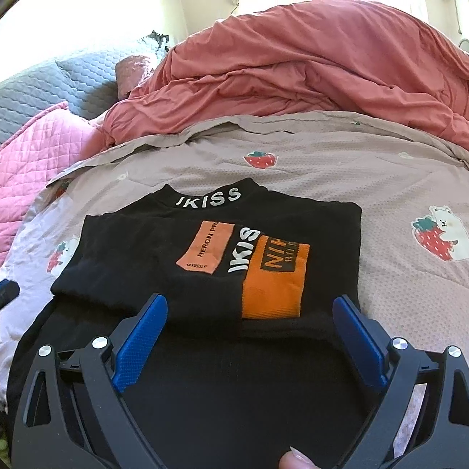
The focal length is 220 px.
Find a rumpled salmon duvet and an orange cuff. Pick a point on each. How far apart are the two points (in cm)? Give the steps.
Rumpled salmon duvet: pixel (324, 72), depth ≈ 38.2 cm
Orange cuff: pixel (275, 281), depth ≈ 18.7 cm
Offset in the image plane ≈ 44.1 cm
Depth offset = 38.2 - 18.7 = 19.5 cm
Distance = √(offset in the image plane² + depth offset²) = √(44.1² + 19.5²) = 48.2 cm
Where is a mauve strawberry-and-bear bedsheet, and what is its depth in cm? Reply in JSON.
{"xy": [414, 173], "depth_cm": 28.2}
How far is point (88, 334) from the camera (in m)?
0.169
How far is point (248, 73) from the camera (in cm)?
41.8
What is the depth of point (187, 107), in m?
0.469
